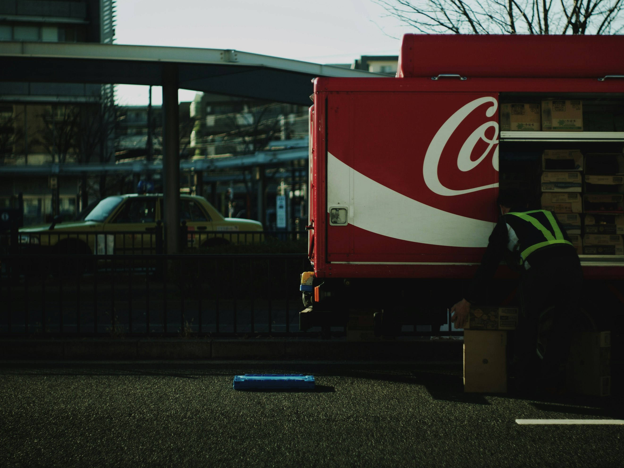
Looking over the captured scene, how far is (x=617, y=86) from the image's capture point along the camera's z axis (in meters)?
6.20

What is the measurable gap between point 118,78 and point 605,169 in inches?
438

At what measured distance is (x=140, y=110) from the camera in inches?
2943

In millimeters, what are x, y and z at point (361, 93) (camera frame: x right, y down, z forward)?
(447, -1270, 6280)

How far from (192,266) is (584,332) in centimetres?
619

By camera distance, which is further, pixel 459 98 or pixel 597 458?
pixel 459 98

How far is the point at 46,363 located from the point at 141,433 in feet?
10.4

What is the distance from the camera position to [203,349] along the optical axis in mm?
7776

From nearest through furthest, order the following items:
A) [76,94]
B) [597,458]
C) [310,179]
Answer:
1. [597,458]
2. [310,179]
3. [76,94]

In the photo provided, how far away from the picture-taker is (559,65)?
6.27 meters

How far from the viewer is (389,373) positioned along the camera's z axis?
6.87 m

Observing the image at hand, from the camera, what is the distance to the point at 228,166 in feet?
113

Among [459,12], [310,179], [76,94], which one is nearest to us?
[310,179]

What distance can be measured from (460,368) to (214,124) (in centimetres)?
7106

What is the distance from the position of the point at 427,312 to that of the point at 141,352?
3214 millimetres

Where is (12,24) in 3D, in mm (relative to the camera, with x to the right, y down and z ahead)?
(-19277, -13490, 45727)

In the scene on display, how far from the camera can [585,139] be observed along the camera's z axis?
632cm

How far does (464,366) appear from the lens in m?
5.92

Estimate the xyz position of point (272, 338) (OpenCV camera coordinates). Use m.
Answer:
(-0.44, 1.18, 7.94)

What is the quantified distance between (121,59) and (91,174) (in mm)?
24128

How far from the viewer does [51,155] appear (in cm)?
4224

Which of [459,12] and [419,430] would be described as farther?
[459,12]

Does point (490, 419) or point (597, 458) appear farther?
point (490, 419)
